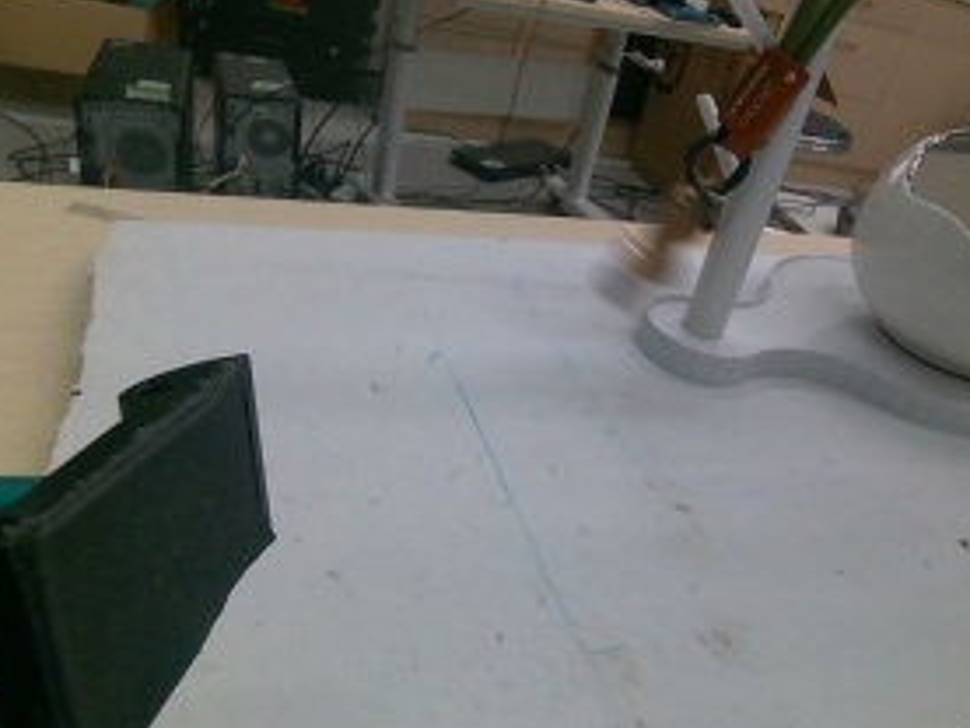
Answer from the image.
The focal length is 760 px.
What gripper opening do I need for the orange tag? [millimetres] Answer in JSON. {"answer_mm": 22}
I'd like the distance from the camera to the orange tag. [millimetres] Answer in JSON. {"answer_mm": 285}
